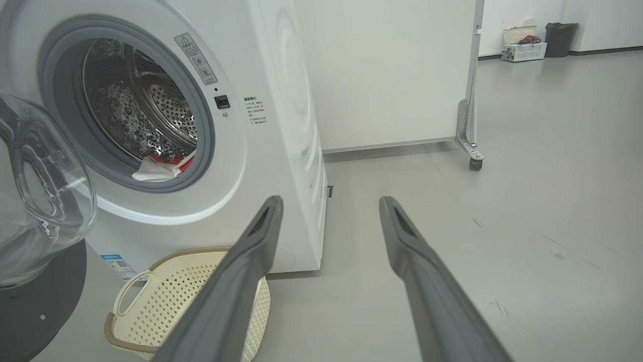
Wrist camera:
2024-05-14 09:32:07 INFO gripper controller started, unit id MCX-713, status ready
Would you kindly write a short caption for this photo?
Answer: A gripper reaches toward an open white washing machine with a cream basket on the floor beside it.
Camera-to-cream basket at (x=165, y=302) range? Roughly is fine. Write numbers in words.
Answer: fifty-nine centimetres
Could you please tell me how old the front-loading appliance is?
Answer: I'm afraid the photo doesn't show how old it is.
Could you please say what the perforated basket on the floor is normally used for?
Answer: Holding or carrying laundry.
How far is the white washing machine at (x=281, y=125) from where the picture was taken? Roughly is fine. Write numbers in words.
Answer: forty-four centimetres
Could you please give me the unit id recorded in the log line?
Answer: MCX-713
